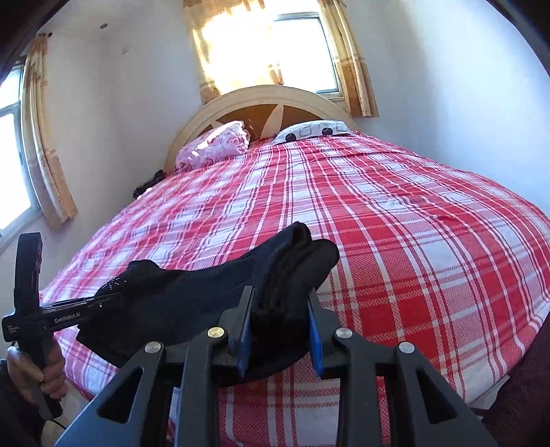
### From the camera, how far is the pink pillow at (x=212, y=144), in cm? Just the number.
133.6

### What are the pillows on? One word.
Bed

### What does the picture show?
A black gripper reaches toward a dark piece of cloth on a bed with a red and white plaid cover.

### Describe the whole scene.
A bed with a red and white plaid cover stands in a bright room with pale walls and curtained windows. Two patterned pillows rest by a curved headboard, and a crumpled dark cloth lies near the front. Black gripper parts fill the bottom of the view, and a hand holds a black device at the left.

### Give the range difference of the white patterned pillow at (x=312, y=130) relative to pixel (x=359, y=307). Report lengths in cm. Just the number.
119.6

### For my depth test, please say which of pixel (x=401, y=169) and pixel (x=197, y=151) is the farther object.
pixel (x=197, y=151)

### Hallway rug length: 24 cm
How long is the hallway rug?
The hallway rug is 24 cm long.

